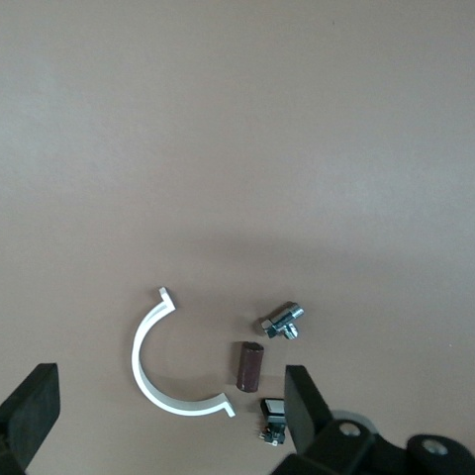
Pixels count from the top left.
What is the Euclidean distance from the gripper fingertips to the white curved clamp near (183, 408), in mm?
about 384 millimeters
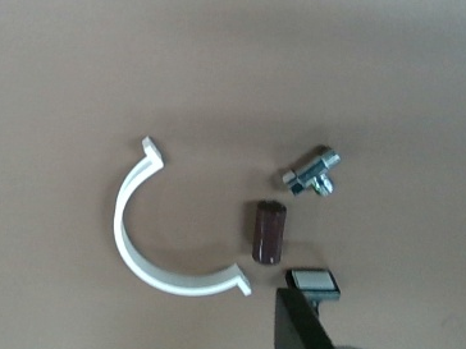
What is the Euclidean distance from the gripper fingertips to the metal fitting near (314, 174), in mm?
about 362 millimeters
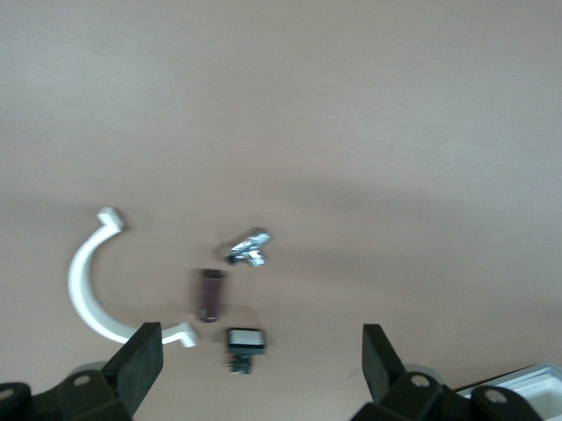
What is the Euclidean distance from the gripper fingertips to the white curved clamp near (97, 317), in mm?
about 332 millimeters
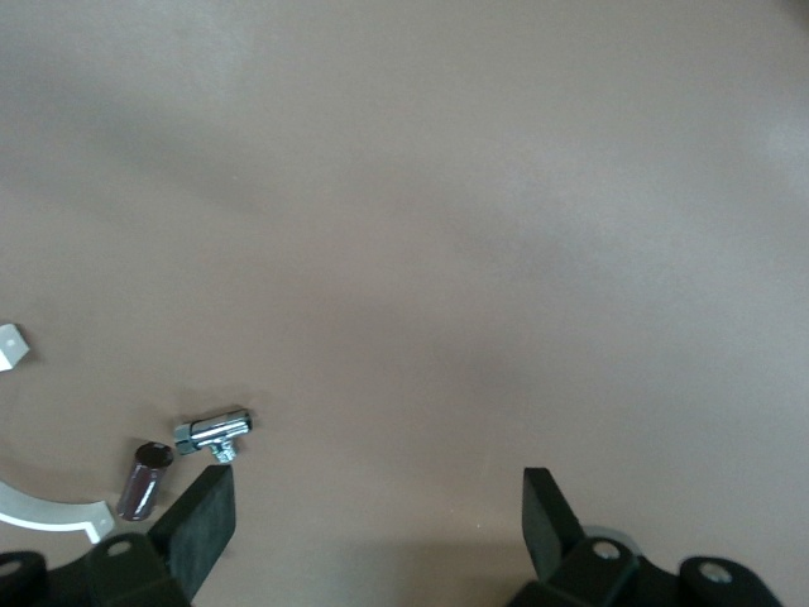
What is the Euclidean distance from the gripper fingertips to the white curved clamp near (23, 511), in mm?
about 408 millimeters
